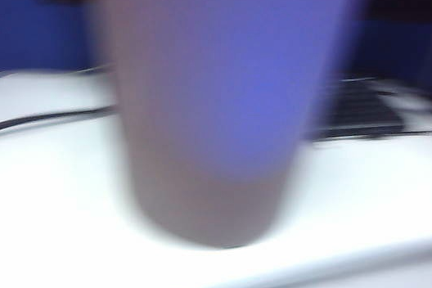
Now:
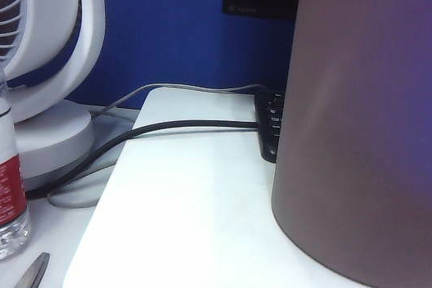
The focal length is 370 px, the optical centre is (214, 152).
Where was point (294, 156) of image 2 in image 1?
[130, 150]
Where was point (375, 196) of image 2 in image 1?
[194, 179]
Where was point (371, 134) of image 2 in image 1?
[180, 131]
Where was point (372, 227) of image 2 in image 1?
[197, 202]
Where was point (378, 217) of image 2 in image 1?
[199, 194]
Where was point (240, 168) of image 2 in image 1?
[95, 157]
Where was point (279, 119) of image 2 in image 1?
hidden
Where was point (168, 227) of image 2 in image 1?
[19, 235]
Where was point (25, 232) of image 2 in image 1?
out of view
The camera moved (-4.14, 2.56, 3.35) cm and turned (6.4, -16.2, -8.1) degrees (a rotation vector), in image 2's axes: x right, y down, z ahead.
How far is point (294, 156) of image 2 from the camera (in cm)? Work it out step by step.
In image 1: (130, 150)
Lens distortion: small
Corrected for the turn = (130, 150) rotated by (-6.4, 16.2, 8.1) degrees = (234, 187)
Disparity in x = 234 - 294 = -60 px
Pixels from centre = 234 - 214 = 20 px
Depth = (focal length * move right - pixels from centre * move ahead) / disparity = (370 * (-4.14) - 20 * 3.35) / (-60) = (-1531.8 - 67) / (-60) = -1598.8 / (-60) = 26.6 cm
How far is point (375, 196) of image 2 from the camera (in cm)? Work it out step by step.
In image 1: (194, 179)
Lens distortion: small
Corrected for the turn = (194, 179) rotated by (-6.4, 16.2, 8.1) degrees = (294, 227)
Disparity in x = 294 - 375 = -81 px
Pixels from centre = 294 - 214 = 80 px
Depth = (focal length * move right - pixels from centre * move ahead) / disparity = (370 * (-4.14) - 80 * 3.35) / (-81) = (-1531.8 - 268) / (-81) = -1799.8 / (-81) = 22.2 cm
